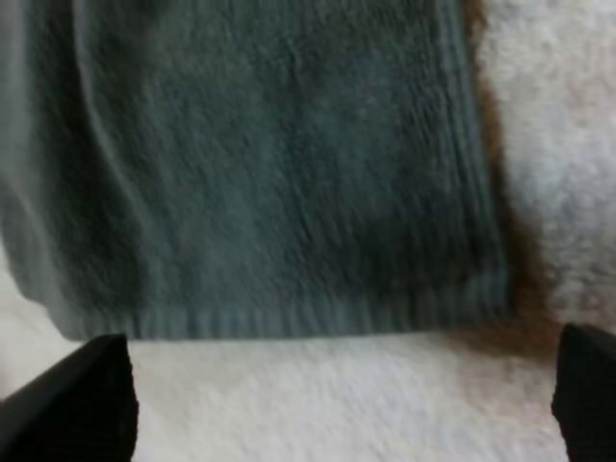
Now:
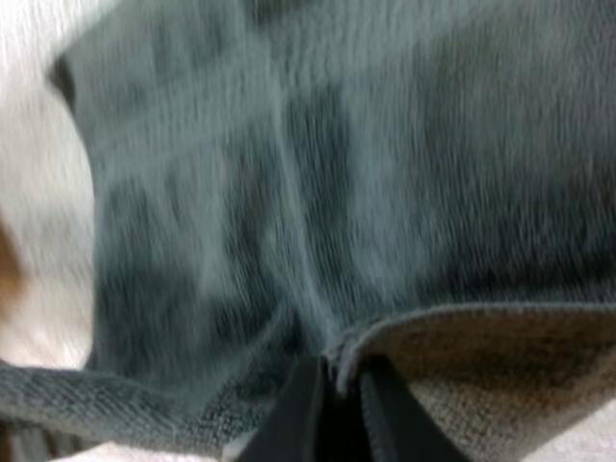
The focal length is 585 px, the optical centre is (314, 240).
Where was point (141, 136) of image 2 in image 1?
out of view
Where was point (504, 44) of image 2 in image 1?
out of view
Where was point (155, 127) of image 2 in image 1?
out of view
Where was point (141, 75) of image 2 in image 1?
out of view
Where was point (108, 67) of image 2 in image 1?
out of view
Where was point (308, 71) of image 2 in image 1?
out of view
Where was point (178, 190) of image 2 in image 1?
out of view
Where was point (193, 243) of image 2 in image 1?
out of view
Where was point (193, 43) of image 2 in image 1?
out of view
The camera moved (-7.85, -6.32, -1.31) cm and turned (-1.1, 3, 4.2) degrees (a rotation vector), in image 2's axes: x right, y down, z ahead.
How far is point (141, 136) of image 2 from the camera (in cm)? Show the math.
In image 1: out of view, so can't triangulate
Depth by eye ≈ 19.3 cm
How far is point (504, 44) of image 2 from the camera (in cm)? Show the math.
In image 1: out of view, so can't triangulate
Depth by eye ≈ 12.2 cm
